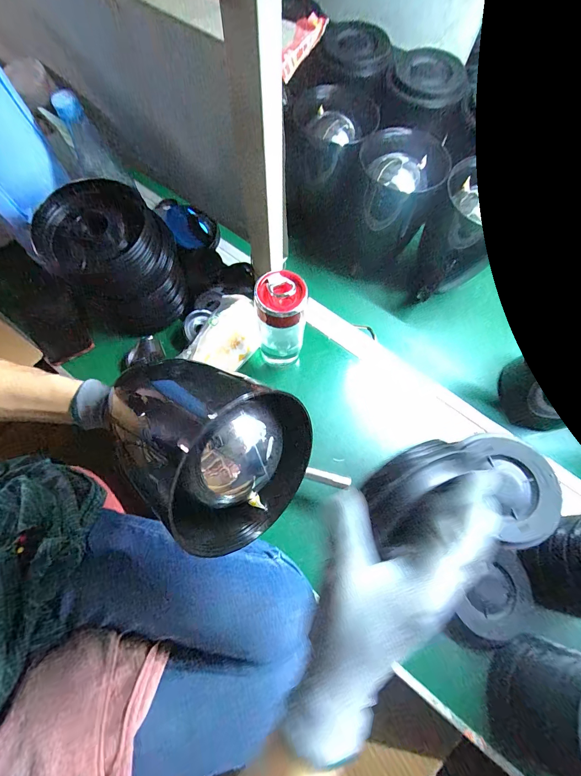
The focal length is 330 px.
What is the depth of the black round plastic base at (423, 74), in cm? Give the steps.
Edges: (387, 78), (467, 78)
Physical size ~ 13.2 cm
Apparent size = 467 - 387 = 80 px
Distance from the camera = focal length * physical size / apparent size = 330 * 13.2 / 80 = 54.5 cm
